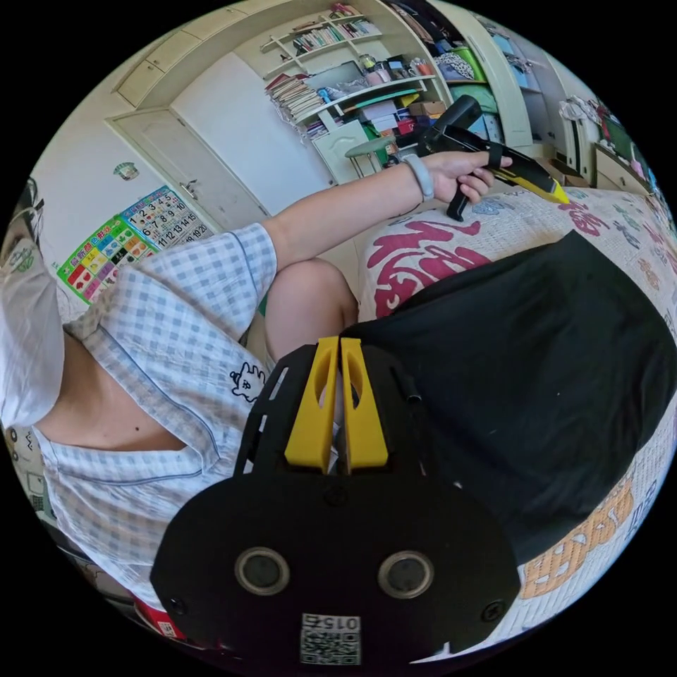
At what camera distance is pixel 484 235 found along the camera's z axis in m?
0.18

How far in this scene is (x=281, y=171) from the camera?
62.88 inches

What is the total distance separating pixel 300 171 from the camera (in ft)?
5.33

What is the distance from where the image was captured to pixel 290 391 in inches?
3.20

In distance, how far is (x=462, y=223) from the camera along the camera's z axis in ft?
0.66

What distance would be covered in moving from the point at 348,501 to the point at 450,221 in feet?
1.01

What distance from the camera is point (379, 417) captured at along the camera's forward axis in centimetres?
7.2

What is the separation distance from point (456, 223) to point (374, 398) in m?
0.26

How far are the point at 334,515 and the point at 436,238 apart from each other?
0.889 ft

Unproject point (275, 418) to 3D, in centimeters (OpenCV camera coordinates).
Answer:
(-2.4, 2.9, 7.1)

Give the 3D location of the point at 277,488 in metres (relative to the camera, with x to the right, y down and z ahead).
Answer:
(-0.017, 0.041, 0.045)

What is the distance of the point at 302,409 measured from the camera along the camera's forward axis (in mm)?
75

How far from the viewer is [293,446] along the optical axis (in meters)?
0.06

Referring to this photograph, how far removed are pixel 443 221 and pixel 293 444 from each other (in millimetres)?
298

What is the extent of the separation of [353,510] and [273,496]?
0.02 meters

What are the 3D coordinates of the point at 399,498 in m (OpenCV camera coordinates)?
(0.017, 0.042, 0.043)

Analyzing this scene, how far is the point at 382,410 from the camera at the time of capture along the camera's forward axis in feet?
0.24
